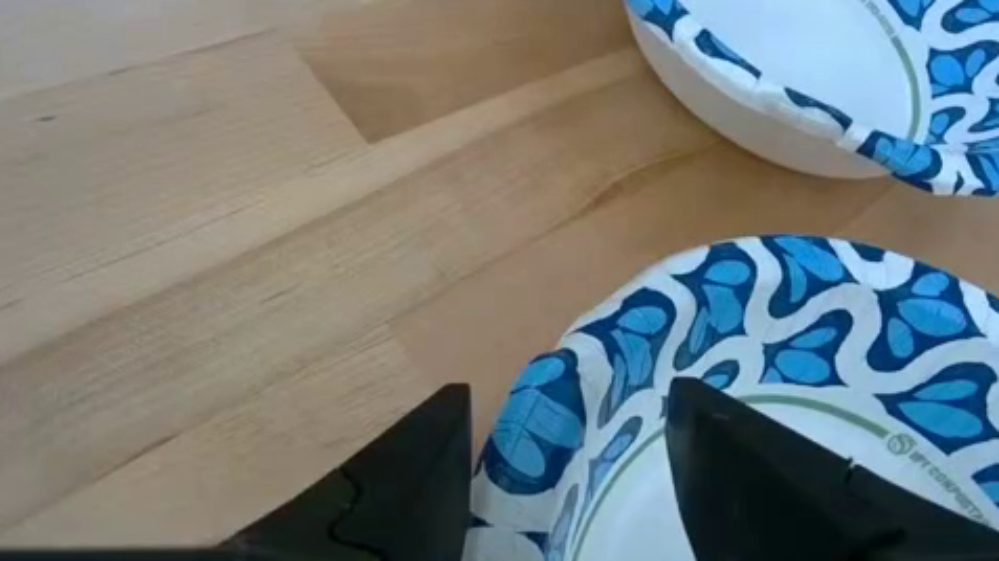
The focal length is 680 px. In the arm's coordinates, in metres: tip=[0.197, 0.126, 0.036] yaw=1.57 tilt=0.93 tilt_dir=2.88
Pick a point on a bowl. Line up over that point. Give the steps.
Bowl: at (840, 32)
Going straight down, the gripper lands at: (559, 418)
Gap right in the picture ≈ 0.142 m
Gap up in the picture ≈ 0.186 m
Picture right, in the arm's axes = (cos(yaw), sin(yaw)) = (cos(1.57), sin(1.57)) = (0.001, 1.000)
Picture up, in the arm's axes = (-sin(yaw), cos(yaw)) = (-1.000, 0.001)
Move = gap right · picture right + gap up · picture up = 0.142 · (0.001, 1.000) + 0.186 · (-1.000, 0.001) = (-0.186, 0.142) m
Target = tip + move = (0.197, 0.126) + (-0.186, 0.142) = (0.011, 0.268) m
Length of the move = √((-0.186)² + 0.142²) = 0.234 m
Lined up to begin with (within 0.02 m)? 0.234 ≥ 0.02, so no
